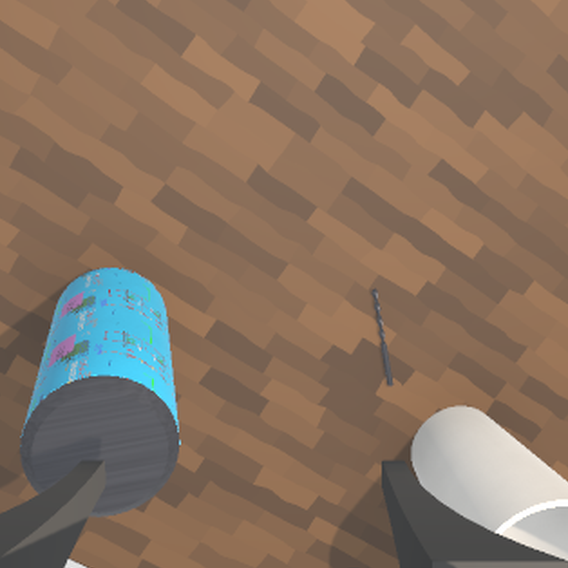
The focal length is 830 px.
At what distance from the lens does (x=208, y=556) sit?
0.46 metres

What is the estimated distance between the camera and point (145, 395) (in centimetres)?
28.4

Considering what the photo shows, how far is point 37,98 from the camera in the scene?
0.37 metres

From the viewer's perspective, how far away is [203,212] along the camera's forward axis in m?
0.40

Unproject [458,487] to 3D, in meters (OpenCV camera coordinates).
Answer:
(0.082, 0.096, 0.395)

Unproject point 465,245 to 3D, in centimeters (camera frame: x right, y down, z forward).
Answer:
(9.6, -2.1, 43.2)

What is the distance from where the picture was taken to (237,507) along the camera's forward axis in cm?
45.6

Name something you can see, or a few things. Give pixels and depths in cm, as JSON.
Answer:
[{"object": "cup", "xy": [514, 489], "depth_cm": 36.8}, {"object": "can", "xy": [105, 391], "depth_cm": 27.9}]

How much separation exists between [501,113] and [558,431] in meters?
0.19

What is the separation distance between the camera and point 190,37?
14.78 inches

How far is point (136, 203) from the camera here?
0.40 meters

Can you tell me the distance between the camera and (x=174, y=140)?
389mm
